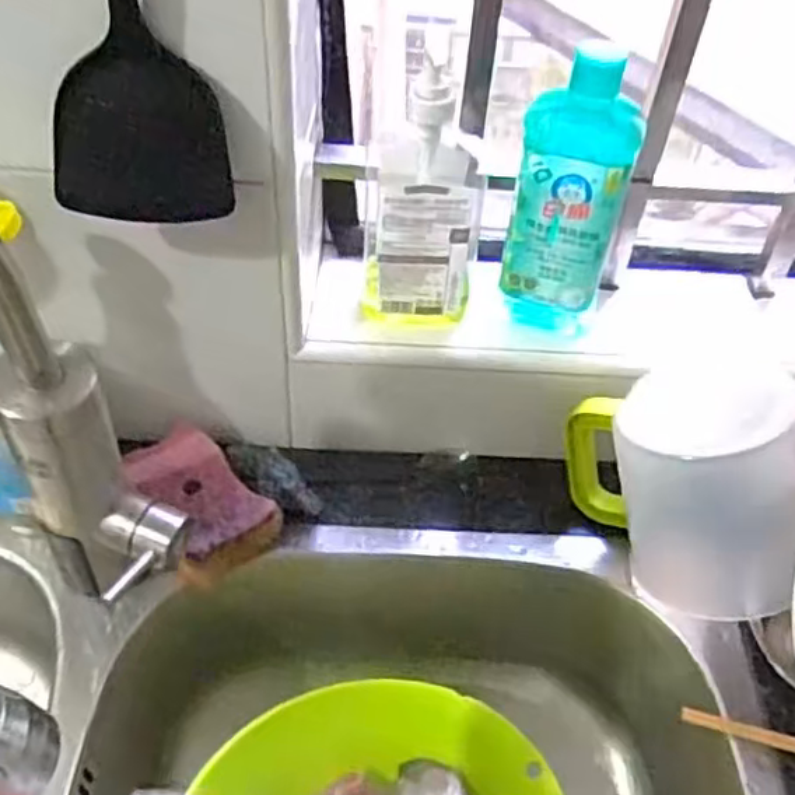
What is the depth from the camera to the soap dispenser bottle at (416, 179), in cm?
57.0
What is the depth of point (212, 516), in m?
0.59
